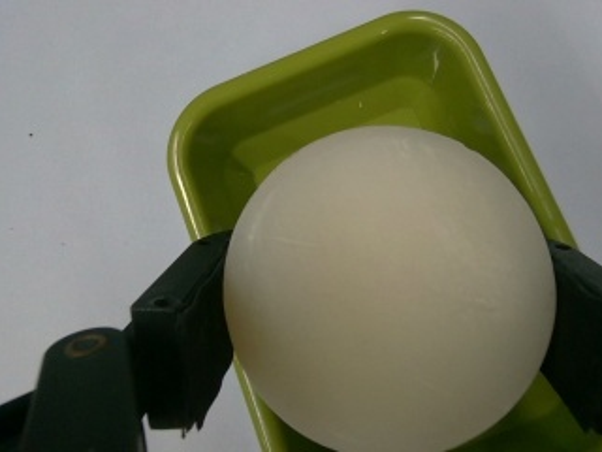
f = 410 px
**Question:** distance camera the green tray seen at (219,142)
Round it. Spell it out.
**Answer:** thirteen centimetres

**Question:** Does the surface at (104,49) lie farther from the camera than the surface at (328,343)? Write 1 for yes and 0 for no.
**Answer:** 1

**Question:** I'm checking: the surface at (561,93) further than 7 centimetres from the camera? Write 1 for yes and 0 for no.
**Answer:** 1

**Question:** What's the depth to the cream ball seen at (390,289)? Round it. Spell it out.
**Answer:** seven centimetres

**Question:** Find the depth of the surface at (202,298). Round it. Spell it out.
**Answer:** seven centimetres

